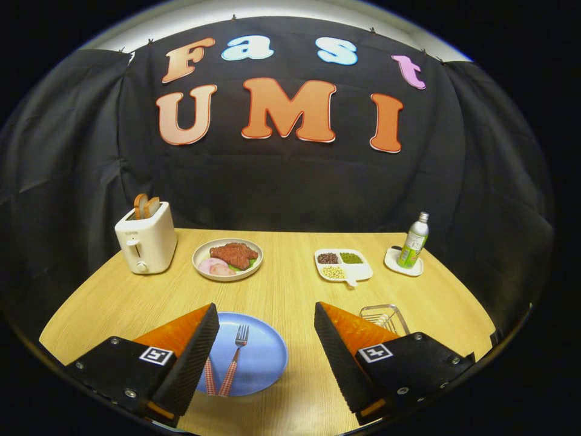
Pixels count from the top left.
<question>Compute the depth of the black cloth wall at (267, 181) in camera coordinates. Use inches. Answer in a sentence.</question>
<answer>The distance between the lens and the black cloth wall at (267, 181) is 32.8 inches.</answer>
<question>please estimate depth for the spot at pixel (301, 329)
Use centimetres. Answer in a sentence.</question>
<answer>The distance from the camera to the spot at pixel (301, 329) is 32.8 centimetres.</answer>
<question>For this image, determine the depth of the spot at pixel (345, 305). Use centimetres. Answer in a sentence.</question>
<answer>The spot at pixel (345, 305) sits 39.6 centimetres from the camera.</answer>
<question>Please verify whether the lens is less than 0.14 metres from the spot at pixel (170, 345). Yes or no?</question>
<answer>Yes</answer>
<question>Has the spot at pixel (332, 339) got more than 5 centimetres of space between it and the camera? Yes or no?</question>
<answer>Yes</answer>
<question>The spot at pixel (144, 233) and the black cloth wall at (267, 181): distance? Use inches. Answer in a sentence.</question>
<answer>The black cloth wall at (267, 181) lies at a distance from the spot at pixel (144, 233) of about 21.8 inches.</answer>
